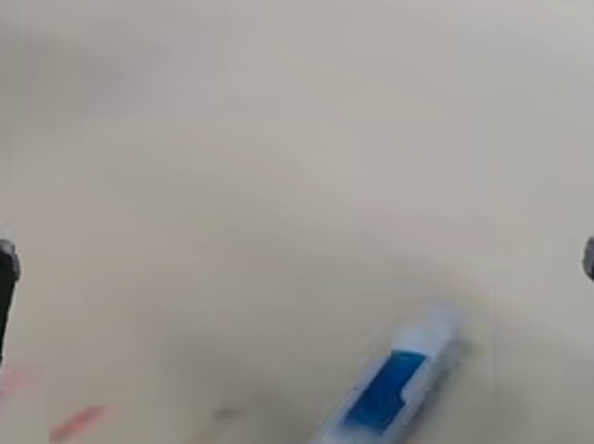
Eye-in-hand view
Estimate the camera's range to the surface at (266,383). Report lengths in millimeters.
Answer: Depth: 188 millimeters.
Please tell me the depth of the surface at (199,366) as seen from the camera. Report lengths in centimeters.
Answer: I'd estimate 19.0 centimeters.
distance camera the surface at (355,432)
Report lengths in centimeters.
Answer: Looks like 17.2 centimeters.
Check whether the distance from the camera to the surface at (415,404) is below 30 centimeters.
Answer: yes
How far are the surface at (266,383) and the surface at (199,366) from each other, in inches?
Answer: It comes to 0.6 inches.
